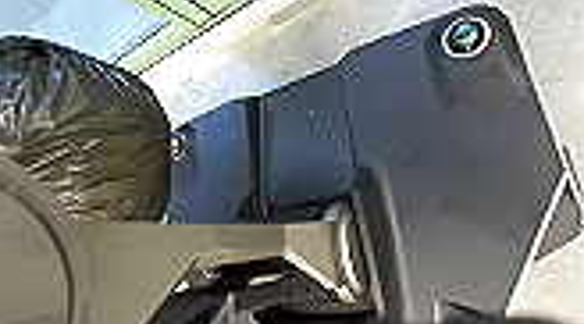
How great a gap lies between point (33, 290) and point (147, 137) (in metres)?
0.224

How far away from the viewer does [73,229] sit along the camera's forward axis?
0.151 meters

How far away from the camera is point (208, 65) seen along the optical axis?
963 millimetres

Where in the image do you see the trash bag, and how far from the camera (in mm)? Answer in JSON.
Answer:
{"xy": [90, 129], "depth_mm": 297}

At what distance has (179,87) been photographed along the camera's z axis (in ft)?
3.347

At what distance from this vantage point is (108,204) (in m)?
0.309

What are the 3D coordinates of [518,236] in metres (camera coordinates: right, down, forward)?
(0.260, 0.086, 0.370)

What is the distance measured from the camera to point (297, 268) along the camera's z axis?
0.336m

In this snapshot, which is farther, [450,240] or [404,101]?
[404,101]

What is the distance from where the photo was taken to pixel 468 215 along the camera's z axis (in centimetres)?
40.0

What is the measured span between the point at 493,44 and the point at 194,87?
0.807 metres

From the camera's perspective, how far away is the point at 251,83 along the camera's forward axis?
2.909 ft

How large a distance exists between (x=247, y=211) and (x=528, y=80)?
453 mm

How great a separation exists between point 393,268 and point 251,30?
2.415ft

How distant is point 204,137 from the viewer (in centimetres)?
63.9

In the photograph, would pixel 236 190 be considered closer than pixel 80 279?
No

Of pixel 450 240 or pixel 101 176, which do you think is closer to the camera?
pixel 101 176

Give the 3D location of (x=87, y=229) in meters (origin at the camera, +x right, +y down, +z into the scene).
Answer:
(-0.105, 0.035, 0.165)
